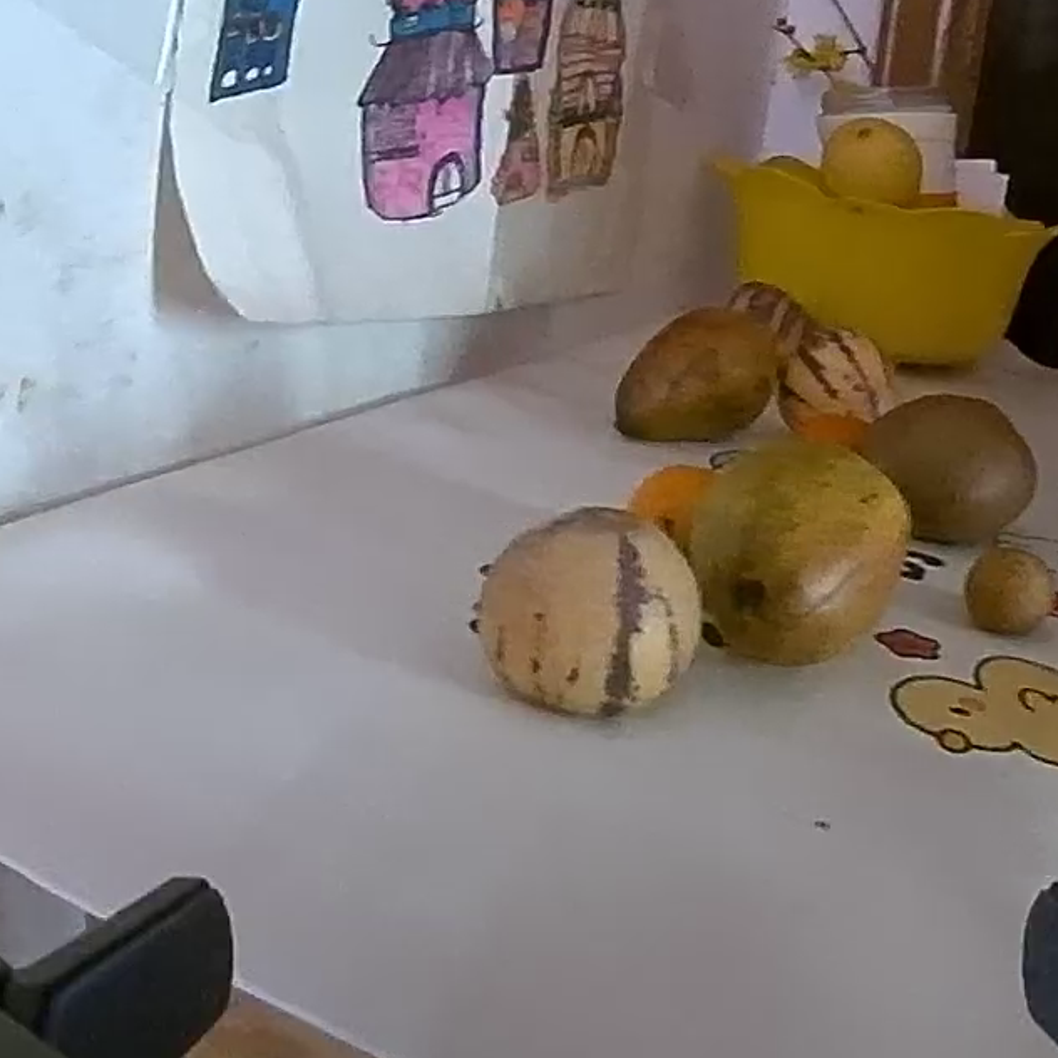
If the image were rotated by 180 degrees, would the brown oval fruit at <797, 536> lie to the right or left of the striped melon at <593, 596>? left
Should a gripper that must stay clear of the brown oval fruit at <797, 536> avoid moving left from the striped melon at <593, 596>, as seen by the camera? no
